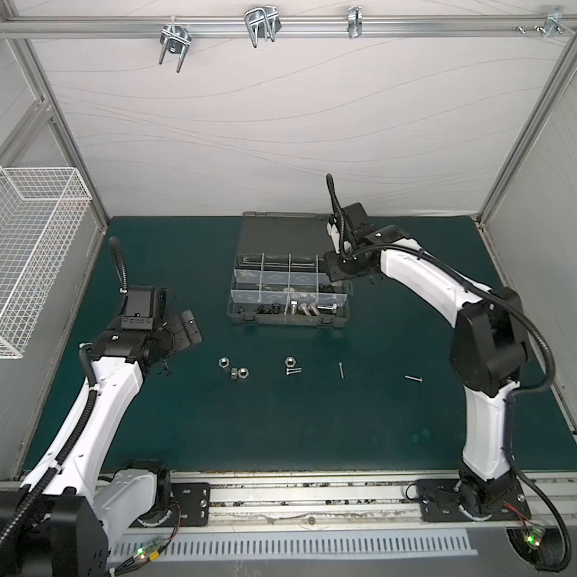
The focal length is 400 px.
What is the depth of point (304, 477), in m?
0.786
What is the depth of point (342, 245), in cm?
77.0
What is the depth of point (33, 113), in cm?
91.6
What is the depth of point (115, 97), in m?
0.970
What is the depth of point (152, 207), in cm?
123.3
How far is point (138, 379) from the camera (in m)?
0.553
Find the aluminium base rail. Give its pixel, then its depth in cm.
(381, 506), 76.0 cm
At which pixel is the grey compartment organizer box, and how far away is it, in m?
(275, 279), 1.061 m
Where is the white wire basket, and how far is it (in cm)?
(21, 216), 80.5 cm
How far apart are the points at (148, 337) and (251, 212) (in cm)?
73.5
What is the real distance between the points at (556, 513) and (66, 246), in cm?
101.3
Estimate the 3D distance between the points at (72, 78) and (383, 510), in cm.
113.8
